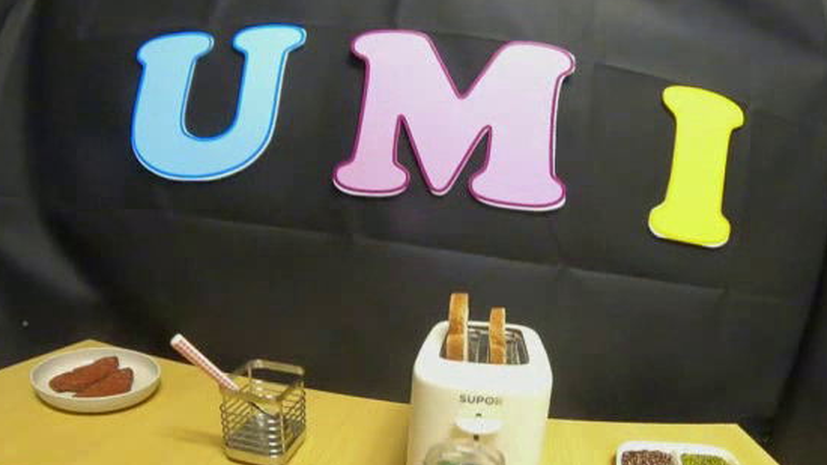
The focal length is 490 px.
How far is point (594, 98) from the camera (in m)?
0.69
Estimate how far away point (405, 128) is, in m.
0.69
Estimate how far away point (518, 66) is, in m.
0.68
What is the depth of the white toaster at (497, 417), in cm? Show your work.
Actual span ≈ 10.9 cm
Edges: (411, 406), (544, 423)
Span in the image = sqrt((544 - 411)^2 + (423 - 406)^2) = 134 px
Distance = focal length * actual span / span in the image = 490 * 10.9 / 134 = 39.9 cm
